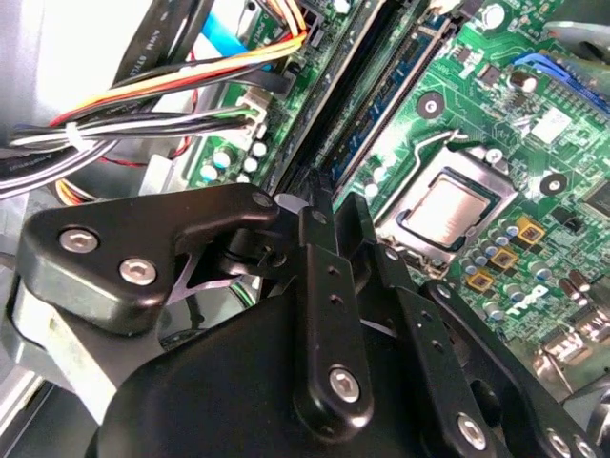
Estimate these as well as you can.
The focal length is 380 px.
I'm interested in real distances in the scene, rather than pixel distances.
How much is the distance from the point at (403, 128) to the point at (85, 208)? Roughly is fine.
13 centimetres.
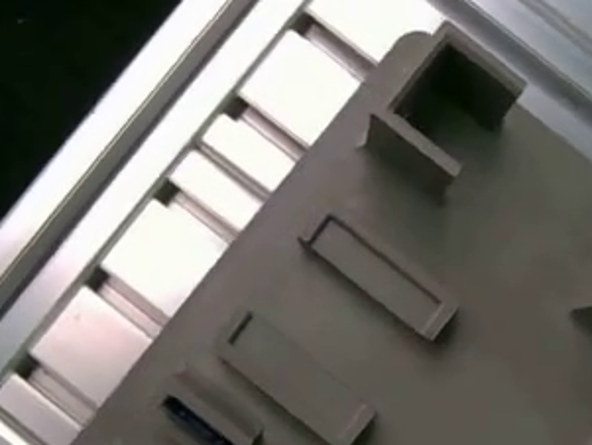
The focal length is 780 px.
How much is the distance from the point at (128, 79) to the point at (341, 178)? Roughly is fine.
9 centimetres.
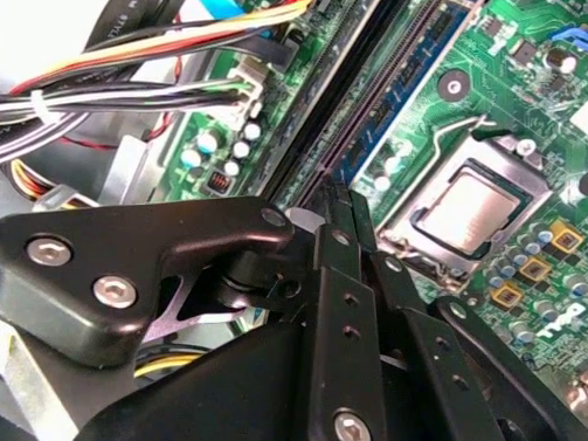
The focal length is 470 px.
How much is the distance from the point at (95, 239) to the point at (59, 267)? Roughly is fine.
1 centimetre.
